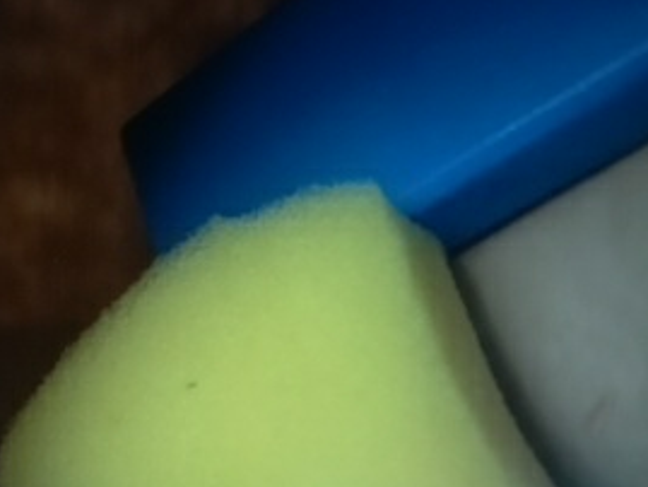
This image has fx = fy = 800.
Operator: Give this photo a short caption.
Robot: Yellow-green foam beside a smooth blue object
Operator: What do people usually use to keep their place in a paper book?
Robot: A bookmark
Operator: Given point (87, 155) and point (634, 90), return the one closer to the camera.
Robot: Point (634, 90).
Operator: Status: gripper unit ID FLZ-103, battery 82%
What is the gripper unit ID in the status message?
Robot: FLZ-103
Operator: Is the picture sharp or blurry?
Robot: The picture is somewhat blurry.
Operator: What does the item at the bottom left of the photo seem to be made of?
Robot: Soft foam
